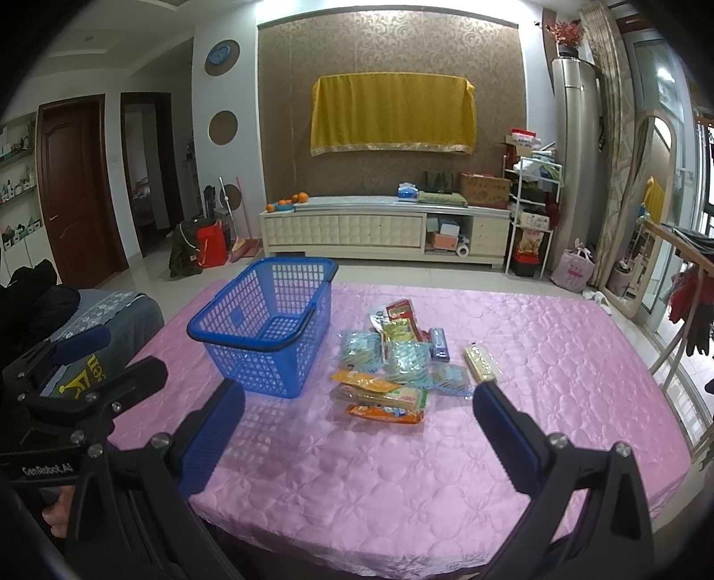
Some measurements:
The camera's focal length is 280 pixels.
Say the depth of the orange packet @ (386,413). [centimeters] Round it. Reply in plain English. The orange packet @ (386,413) is at a depth of 33 cm.
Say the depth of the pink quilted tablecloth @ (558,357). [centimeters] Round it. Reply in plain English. The pink quilted tablecloth @ (558,357) is at a depth of 40 cm.
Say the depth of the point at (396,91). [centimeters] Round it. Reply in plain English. The point at (396,91) is at a depth of 139 cm.
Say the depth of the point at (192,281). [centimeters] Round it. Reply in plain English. The point at (192,281) is at a depth of 170 cm.
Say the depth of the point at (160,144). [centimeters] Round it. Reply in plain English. The point at (160,144) is at a depth of 233 cm.
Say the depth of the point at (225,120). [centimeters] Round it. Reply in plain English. The point at (225,120) is at a depth of 160 cm.
